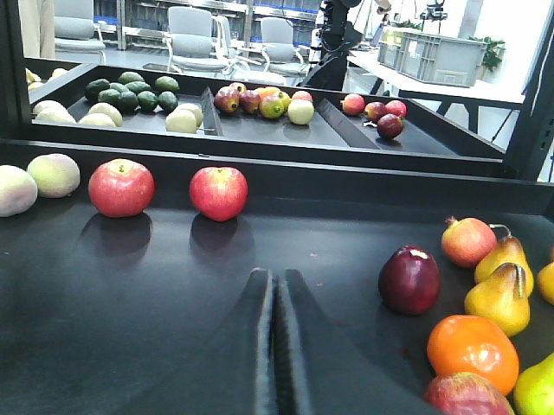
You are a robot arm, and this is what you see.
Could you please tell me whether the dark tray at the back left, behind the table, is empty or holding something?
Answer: Holding fruit
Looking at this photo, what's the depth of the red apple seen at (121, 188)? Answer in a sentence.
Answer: The depth is 661 mm.
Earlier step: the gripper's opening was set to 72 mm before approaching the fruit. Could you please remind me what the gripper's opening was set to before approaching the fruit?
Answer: 72 mm
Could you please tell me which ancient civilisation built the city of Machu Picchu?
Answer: Machu Picchu was built by the Inca civilisation.
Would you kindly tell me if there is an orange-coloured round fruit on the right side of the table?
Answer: Yes, there is an orange-coloured round fruit on the right side.
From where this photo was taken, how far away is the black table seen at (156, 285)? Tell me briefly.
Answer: Close to 556 mm.
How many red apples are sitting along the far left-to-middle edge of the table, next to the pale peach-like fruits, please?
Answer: Two red apples
